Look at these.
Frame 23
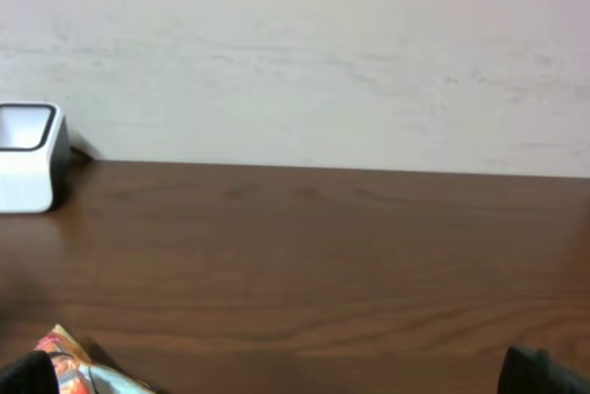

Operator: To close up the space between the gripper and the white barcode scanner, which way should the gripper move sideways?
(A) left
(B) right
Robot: A
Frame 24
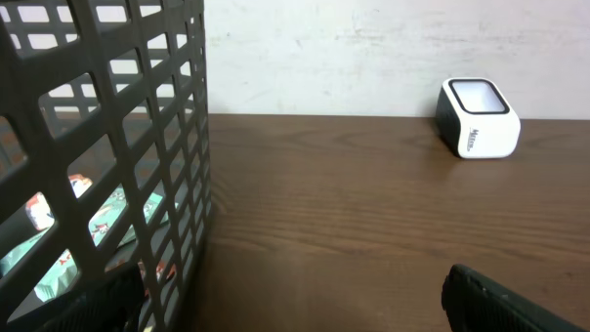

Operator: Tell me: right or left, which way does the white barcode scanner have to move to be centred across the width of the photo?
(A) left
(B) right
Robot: A
